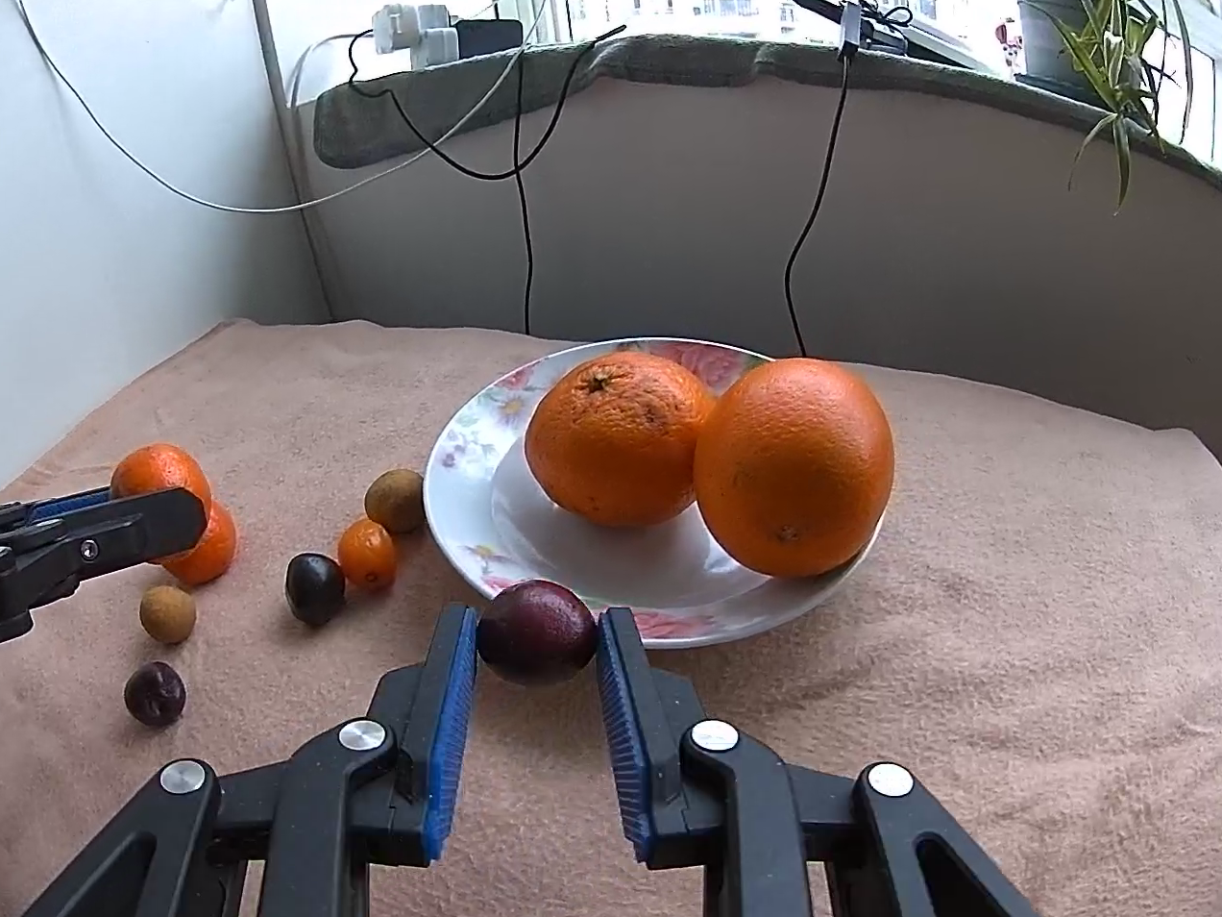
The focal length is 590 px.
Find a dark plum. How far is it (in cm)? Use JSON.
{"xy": [538, 646], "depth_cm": 11.4}
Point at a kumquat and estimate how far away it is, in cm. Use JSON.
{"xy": [368, 555], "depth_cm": 22.1}
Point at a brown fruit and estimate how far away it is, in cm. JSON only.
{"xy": [397, 502], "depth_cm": 24.0}
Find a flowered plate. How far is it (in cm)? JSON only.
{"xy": [469, 463], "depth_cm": 24.4}
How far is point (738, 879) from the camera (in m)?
0.05
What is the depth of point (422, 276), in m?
0.56
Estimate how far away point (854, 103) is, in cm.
31.6
